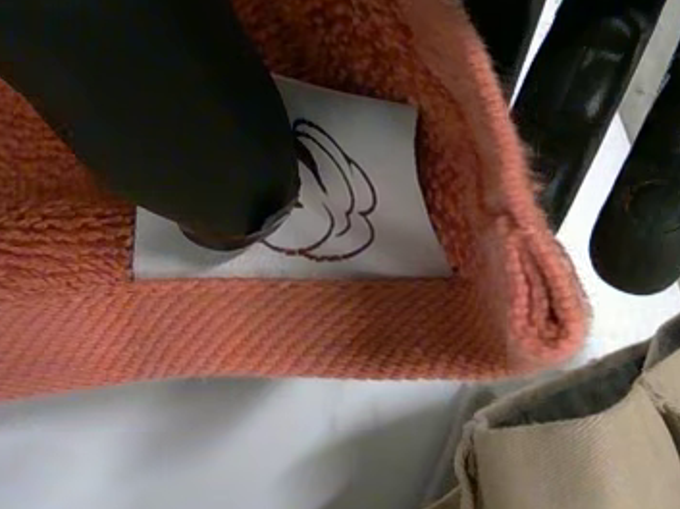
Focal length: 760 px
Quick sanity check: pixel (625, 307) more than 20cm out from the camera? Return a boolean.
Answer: True
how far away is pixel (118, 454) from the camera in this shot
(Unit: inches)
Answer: 6.6in.
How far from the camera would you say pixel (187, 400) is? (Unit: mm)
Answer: 186mm.
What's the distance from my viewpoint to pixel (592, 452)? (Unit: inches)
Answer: 5.0in.
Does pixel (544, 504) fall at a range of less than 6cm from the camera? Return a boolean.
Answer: False
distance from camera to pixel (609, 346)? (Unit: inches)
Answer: 15.8in.
